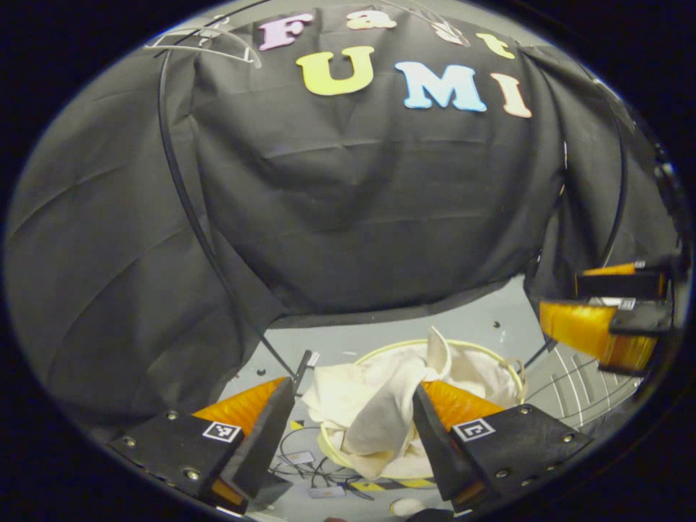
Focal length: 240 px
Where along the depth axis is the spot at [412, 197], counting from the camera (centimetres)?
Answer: The camera is 79.5 centimetres from the spot at [412, 197].
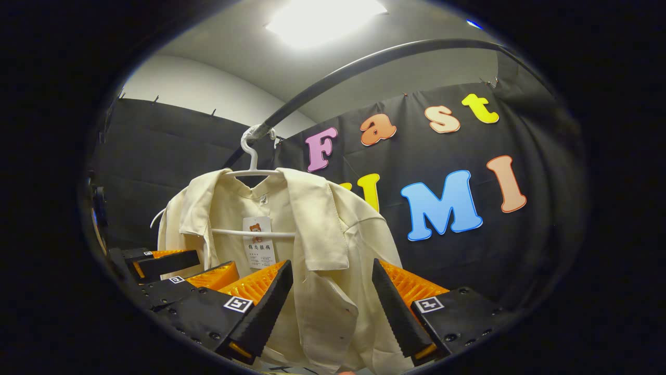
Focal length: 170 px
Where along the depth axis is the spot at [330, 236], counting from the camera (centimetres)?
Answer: The camera is 16.5 centimetres from the spot at [330, 236].
